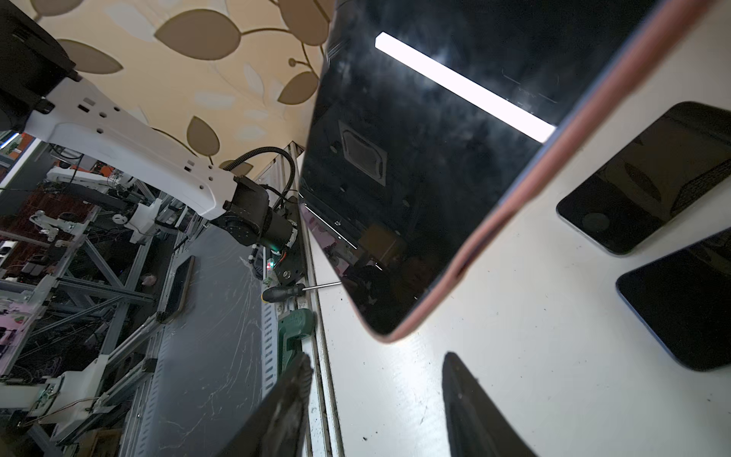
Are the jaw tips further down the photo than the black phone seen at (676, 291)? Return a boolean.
true
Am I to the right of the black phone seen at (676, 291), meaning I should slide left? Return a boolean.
false
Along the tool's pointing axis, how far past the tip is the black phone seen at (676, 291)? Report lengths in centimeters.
~8.9 cm
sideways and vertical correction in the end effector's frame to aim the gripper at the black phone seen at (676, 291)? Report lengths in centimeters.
right by 23.3 cm and down by 4.5 cm
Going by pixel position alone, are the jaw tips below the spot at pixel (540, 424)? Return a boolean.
false
